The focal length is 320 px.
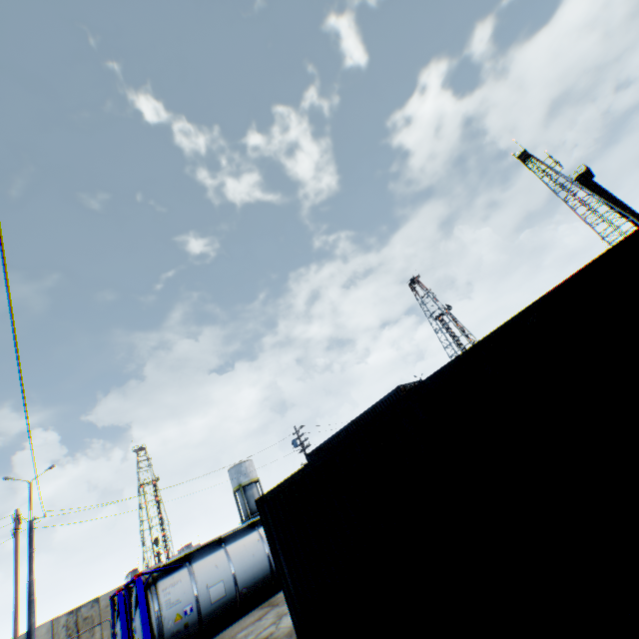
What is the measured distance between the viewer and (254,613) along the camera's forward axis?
12125mm

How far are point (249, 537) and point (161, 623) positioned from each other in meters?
4.04

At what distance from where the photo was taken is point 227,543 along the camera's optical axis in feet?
45.5

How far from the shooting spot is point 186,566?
12.7 m

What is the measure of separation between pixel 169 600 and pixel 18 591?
13.8m

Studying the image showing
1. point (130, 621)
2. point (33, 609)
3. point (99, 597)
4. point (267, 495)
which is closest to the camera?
point (267, 495)

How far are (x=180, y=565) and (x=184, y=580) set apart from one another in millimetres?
589

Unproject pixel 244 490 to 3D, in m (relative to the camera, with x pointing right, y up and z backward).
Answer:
(-11.48, -26.08, -48.66)

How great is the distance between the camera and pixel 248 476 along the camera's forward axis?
49344mm

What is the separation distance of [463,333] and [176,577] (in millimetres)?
66026

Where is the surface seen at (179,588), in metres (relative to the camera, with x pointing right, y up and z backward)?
(-5.27, -10.10, -11.99)

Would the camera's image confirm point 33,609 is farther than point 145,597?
Yes

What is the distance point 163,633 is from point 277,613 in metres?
4.29

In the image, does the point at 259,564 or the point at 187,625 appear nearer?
the point at 187,625

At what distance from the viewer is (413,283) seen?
3063 inches

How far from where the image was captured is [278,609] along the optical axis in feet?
35.7

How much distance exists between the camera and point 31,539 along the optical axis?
52.4 feet

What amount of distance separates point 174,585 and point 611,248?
53.1 ft

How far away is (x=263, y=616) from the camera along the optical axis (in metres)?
11.0

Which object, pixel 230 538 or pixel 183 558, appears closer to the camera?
pixel 183 558

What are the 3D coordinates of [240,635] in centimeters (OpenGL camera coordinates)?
(-253, -1005, -1016)

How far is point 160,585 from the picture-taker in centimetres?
1187

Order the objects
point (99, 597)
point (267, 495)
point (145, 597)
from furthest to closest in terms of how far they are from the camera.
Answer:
point (99, 597)
point (145, 597)
point (267, 495)
